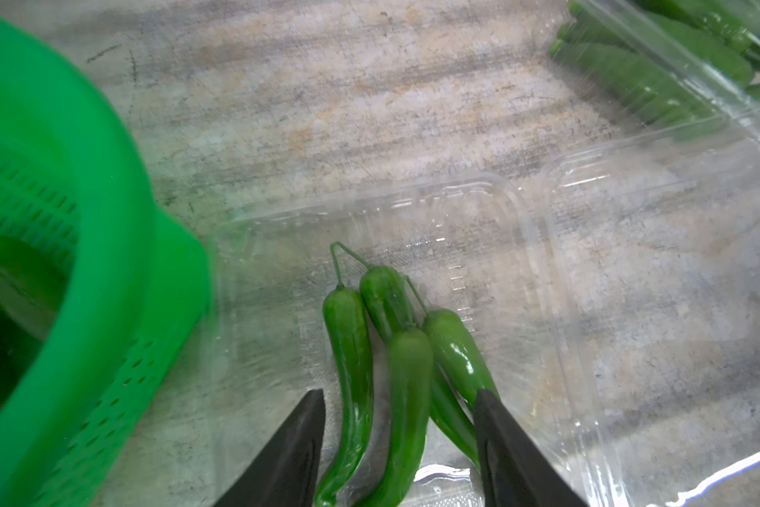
Query: sideways + vertical offset from gripper axis to the green basket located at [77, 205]
(Unit: inches) A rough figure will do. Don't use digits.
Result: Left by three inches, then up by three inches
Query: How far is the green basket from where the picture was taken? (Unit: inches) A rough figure will do. Don't use digits.
Result: Three inches
